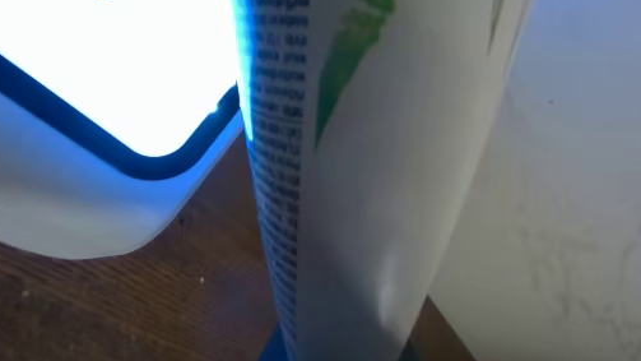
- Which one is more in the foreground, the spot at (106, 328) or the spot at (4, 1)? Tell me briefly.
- The spot at (4, 1) is nearer.
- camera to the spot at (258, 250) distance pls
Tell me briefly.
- I'd say 23.7 cm.
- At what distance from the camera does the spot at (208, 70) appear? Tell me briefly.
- About 12.1 cm.
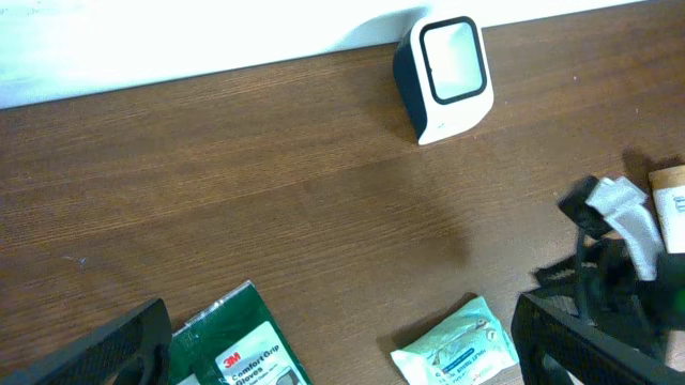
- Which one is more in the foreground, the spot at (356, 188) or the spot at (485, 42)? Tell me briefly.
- The spot at (356, 188) is nearer.
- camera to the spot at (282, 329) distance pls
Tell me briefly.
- I'd say 35.6 cm.
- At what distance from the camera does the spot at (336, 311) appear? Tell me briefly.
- About 37.1 cm.
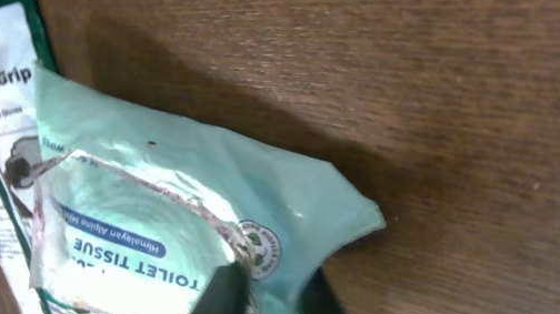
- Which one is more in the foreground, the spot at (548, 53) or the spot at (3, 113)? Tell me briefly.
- The spot at (548, 53) is nearer.
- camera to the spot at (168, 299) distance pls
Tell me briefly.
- I'd say 9.9 cm.
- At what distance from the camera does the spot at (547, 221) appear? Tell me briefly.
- About 7.3 cm.
